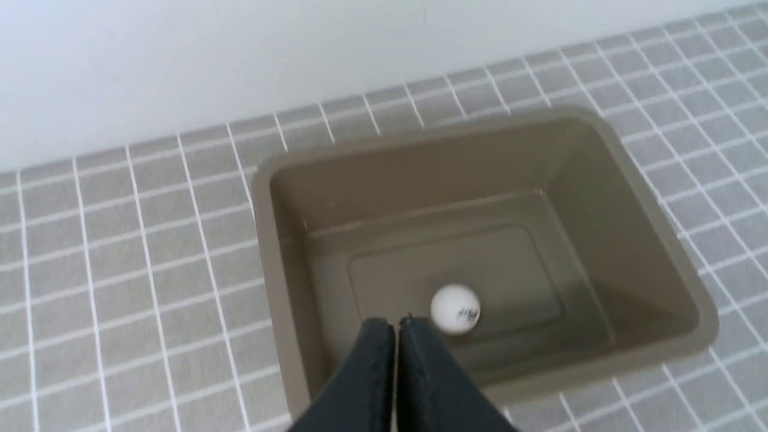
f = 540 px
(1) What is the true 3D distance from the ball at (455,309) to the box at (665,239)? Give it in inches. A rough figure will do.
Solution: I get 7 in.
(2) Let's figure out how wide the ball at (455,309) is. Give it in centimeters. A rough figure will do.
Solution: Close to 4 cm.
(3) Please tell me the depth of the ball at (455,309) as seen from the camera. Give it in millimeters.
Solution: About 450 mm from the camera.
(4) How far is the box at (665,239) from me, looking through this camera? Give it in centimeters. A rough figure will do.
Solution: 42 cm from the camera.
